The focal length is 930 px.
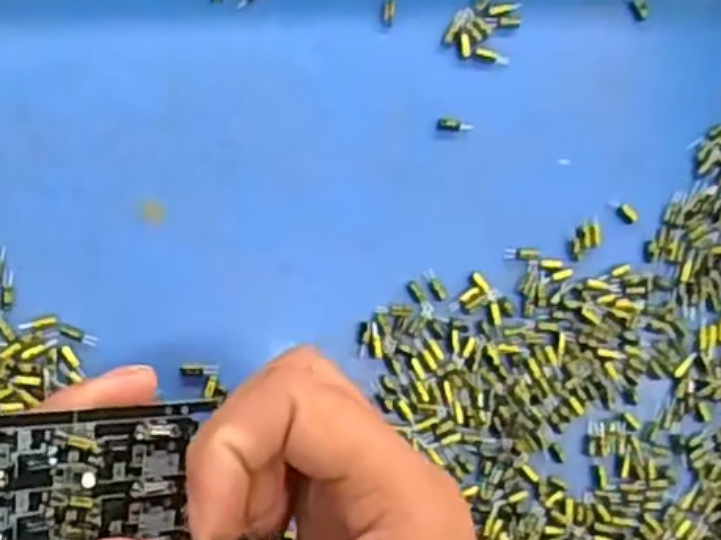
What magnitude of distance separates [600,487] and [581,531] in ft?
0.06

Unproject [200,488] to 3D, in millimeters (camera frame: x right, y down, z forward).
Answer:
(-38, 53, 217)

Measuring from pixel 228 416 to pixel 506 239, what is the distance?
0.16 m

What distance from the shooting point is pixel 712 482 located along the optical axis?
14.62 inches

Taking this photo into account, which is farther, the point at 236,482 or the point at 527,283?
the point at 527,283

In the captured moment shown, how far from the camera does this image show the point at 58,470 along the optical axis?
0.719 ft

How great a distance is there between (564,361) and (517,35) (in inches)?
4.72

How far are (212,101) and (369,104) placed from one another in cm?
5.6

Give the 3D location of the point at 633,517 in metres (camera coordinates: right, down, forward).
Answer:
(0.103, 0.095, 0.360)

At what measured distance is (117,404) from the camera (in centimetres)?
22.7

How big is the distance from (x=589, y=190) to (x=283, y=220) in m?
0.12

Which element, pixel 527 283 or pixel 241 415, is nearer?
pixel 241 415

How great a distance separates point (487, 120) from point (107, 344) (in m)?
0.16

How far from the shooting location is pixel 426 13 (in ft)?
1.17

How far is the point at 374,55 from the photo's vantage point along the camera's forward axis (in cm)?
35.1

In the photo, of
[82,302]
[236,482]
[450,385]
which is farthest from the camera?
[450,385]

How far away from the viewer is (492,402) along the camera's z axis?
34.5 centimetres

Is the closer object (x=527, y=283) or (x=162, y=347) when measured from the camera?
(x=162, y=347)

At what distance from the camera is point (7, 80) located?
311mm

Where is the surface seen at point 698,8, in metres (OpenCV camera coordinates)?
(0.122, -0.094, 0.386)

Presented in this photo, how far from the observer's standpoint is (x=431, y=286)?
0.34 metres

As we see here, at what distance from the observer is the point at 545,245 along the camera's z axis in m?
0.36

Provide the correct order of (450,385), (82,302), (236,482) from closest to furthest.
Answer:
(236,482) → (82,302) → (450,385)
